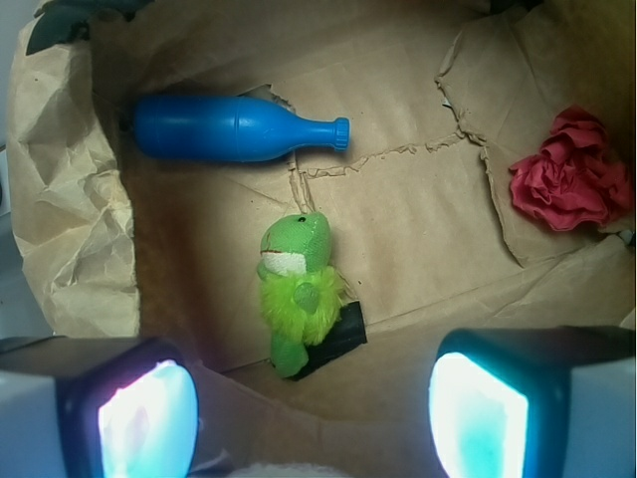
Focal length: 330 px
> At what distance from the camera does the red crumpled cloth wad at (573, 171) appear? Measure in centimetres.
~15.2 centimetres
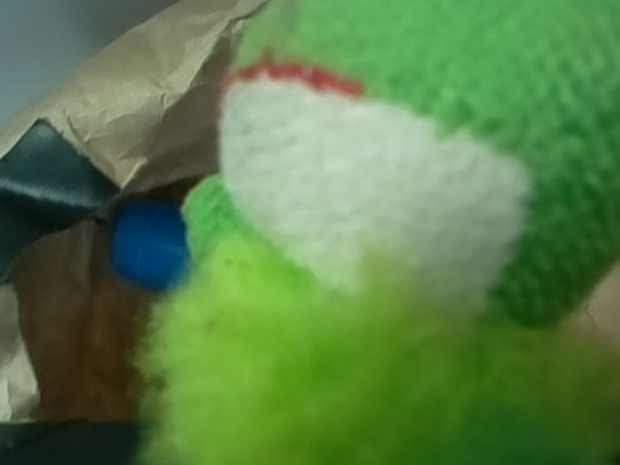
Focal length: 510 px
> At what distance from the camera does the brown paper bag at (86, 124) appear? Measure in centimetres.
~11.7 centimetres
